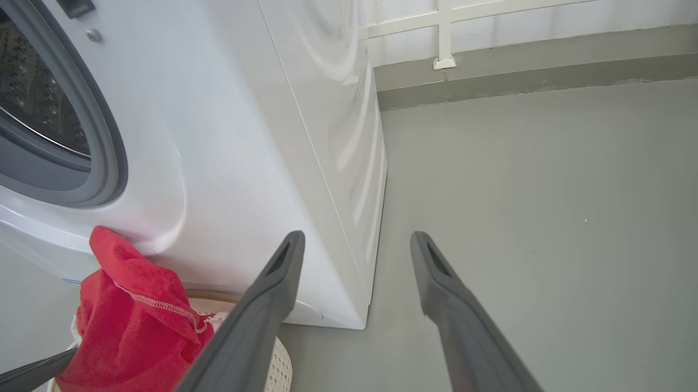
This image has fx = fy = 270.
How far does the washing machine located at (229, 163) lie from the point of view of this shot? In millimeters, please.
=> 200 millimetres
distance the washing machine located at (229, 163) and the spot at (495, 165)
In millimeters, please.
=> 620 millimetres
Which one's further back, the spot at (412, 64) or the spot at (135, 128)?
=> the spot at (412, 64)
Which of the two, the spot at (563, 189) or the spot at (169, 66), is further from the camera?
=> the spot at (563, 189)
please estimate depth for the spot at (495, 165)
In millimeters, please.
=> 635 millimetres
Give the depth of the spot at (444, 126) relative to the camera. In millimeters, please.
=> 804 millimetres
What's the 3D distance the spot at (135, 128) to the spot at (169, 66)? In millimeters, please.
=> 97 millimetres
